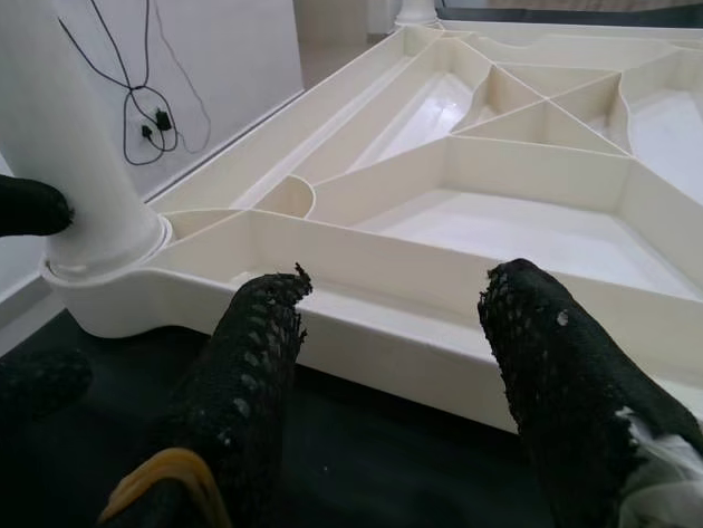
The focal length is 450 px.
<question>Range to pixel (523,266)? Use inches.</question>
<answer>3.5 inches or so.</answer>
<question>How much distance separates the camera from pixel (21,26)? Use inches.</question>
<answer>Around 6.2 inches.</answer>
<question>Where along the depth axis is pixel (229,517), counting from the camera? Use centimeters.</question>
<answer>It's 6.1 centimeters away.</answer>
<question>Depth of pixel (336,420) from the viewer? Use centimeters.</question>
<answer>16.1 centimeters or so.</answer>
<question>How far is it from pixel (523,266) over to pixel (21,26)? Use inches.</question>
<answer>roughly 7.3 inches</answer>
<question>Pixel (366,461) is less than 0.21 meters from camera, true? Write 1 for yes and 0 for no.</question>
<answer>1</answer>
